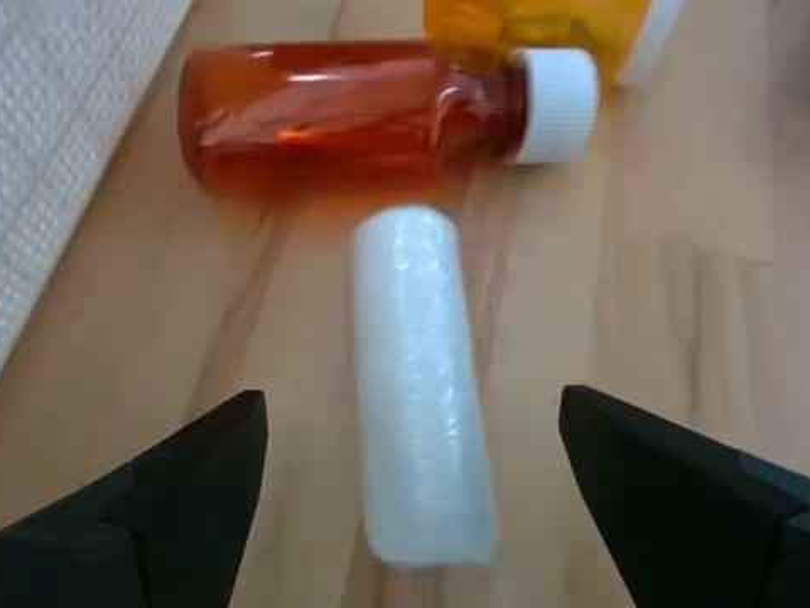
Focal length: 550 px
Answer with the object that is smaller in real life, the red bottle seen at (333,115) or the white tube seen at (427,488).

the white tube

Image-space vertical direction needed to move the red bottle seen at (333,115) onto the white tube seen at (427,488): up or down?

down

